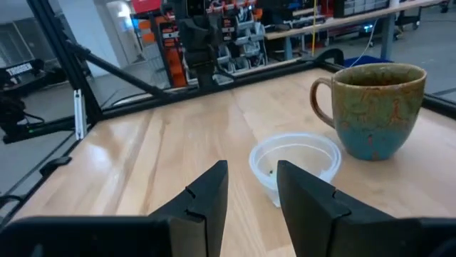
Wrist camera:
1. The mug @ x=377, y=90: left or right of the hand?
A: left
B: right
B: right
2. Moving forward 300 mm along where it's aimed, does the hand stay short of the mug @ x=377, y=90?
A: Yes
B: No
B: No
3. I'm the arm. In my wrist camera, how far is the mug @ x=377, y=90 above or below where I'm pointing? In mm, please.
9 mm up
